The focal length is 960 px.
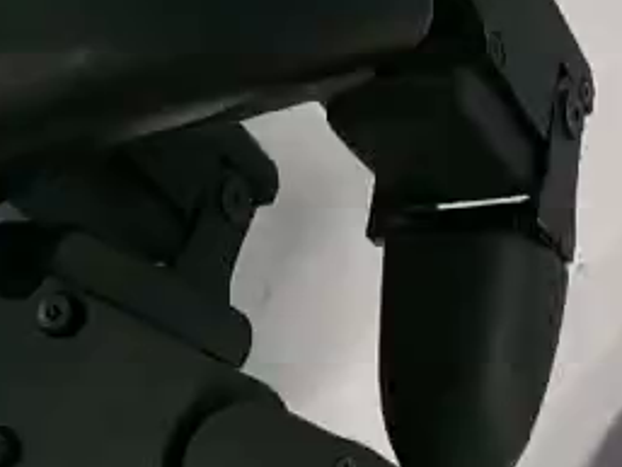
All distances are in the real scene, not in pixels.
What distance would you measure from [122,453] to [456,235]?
0.200ft

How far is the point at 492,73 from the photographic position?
119 mm

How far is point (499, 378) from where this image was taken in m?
0.13

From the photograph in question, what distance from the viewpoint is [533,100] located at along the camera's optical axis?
0.413 feet

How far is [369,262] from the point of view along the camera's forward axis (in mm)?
205

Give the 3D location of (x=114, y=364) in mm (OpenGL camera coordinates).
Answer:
(-18, -12, -91)

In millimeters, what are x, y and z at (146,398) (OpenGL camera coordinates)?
(-15, -16, -93)

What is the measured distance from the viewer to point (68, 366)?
0.286 ft

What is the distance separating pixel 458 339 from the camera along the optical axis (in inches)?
5.12

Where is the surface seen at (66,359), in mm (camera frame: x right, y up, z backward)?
(-21, -11, -87)

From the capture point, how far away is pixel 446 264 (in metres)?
0.13

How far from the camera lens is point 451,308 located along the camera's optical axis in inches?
5.19

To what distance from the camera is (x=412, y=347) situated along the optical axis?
136 mm

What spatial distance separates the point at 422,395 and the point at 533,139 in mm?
39
